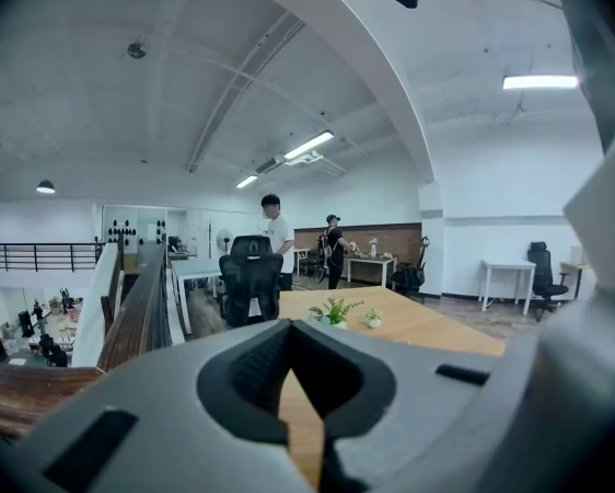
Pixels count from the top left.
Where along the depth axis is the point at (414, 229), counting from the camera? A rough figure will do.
The point at (414, 229) sits about 10 ft away.
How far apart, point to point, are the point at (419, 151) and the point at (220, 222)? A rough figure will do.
Around 17 ft.
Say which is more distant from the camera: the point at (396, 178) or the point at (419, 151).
It's the point at (396, 178).
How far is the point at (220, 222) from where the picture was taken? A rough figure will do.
The point at (220, 222) sits about 16 ft away.
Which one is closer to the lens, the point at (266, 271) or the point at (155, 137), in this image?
The nearer one is the point at (266, 271).
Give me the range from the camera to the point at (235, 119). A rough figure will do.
The point at (235, 119) sits about 8 ft away.
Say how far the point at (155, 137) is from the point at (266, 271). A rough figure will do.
Close to 14 ft.
